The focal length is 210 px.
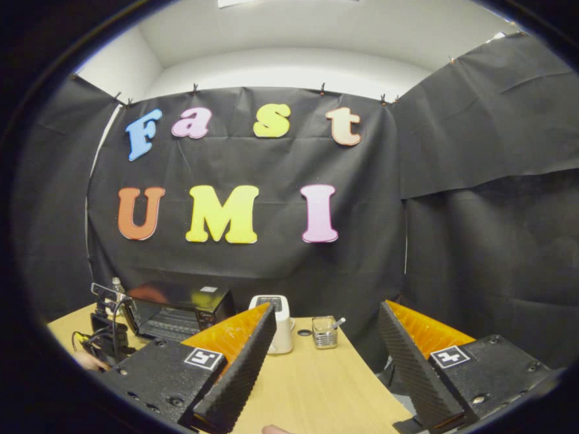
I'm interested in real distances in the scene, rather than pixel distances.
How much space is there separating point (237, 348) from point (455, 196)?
2.778 ft

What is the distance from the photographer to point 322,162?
1044 millimetres

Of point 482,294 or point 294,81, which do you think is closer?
point 482,294

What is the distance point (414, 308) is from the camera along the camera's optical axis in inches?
31.30

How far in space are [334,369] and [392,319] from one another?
21.01 inches

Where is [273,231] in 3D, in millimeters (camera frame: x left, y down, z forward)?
(79, 77, 991)

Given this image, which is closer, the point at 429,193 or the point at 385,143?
the point at 429,193

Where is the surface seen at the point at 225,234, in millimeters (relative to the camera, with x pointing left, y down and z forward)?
(313, 94, 982)

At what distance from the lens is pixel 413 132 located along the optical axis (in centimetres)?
87.2

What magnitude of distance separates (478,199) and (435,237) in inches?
11.38

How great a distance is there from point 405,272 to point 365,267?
226 millimetres

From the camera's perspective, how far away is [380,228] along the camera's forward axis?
988mm

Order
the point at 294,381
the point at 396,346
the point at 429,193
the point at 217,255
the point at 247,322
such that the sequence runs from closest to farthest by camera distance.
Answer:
the point at 396,346, the point at 247,322, the point at 294,381, the point at 429,193, the point at 217,255

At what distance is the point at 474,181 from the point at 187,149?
131.7cm

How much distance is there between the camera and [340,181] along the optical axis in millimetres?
1013

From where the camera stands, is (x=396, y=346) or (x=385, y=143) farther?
(x=385, y=143)

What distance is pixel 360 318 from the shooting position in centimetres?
94.4

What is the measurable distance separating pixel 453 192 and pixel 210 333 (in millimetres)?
866

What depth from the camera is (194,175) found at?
0.984 metres

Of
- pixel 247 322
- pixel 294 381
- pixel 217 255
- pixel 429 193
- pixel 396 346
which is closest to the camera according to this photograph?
pixel 396 346

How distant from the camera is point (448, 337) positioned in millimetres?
70

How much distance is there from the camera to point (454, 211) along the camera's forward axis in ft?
1.982

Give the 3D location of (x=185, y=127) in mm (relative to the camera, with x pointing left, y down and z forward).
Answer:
(609, -568, 977)
